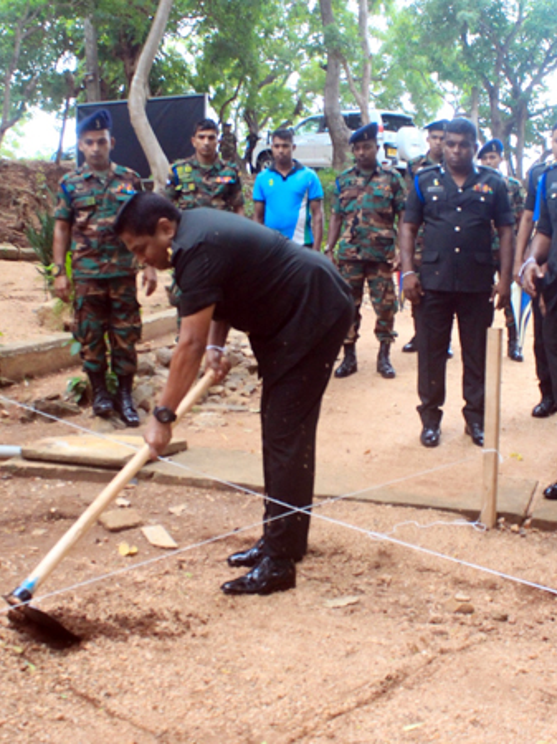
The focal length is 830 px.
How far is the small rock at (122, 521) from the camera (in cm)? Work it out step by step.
Edges: (97, 522), (139, 513)
Real span ≈ 19.3 cm
Apparent span = √((139 - 97)² + (522 - 513)²) = 43 px
Distance = focal length × real span / apparent span = 830 × 19.3 / 43 = 372.5 cm
